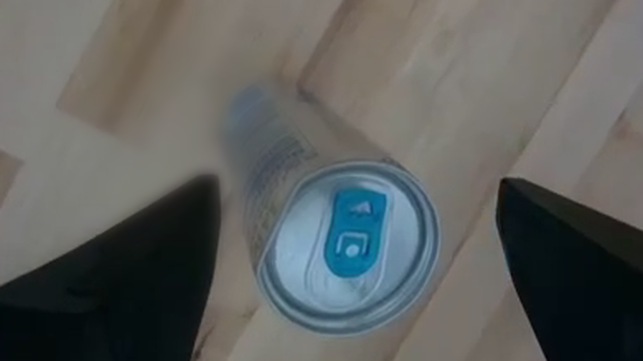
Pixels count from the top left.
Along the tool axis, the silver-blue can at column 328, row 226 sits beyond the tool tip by 26 mm.
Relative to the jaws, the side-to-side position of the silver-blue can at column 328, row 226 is 9 mm left.
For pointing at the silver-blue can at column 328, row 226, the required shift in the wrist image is down.
